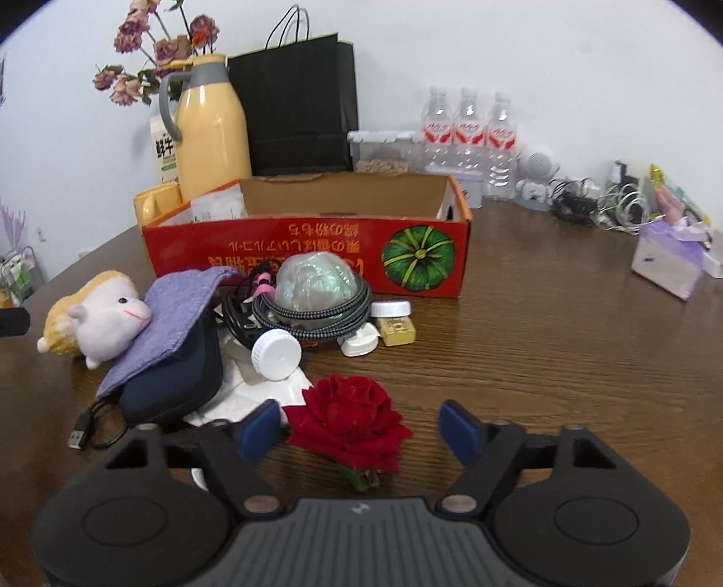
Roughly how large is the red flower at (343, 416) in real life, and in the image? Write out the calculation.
True span ≈ 4.8 cm
Opposite edges: (304, 400), (401, 440)
Span in the image = √((401 - 304)² + (440 - 400)²) = 105 px
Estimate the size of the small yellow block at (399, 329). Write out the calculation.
True span ≈ 2.5 cm
Opposite edges: (380, 332), (415, 328)
Span in the image = √((415 - 380)² + (332 - 328)²) = 35 px
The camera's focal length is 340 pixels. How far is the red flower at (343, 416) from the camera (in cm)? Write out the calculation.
Distance from the camera = focal length · true span / span in the image = 340 · 4.8 / 105 = 15.5 cm
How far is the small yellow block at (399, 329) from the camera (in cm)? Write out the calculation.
Distance from the camera = focal length · true span / span in the image = 340 · 2.5 / 35 = 24.3 cm
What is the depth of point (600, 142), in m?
0.501
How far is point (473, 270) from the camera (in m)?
0.339
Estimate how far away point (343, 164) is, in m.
0.570
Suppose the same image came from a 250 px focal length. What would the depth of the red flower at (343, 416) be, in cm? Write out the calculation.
Distance from the camera = focal length · true span / span in the image = 250 · 4.8 / 105 = 11.4 cm
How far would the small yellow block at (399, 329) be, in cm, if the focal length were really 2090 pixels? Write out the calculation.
Distance from the camera = focal length · true span / span in the image = 2090 · 2.5 / 35 = 149.3 cm
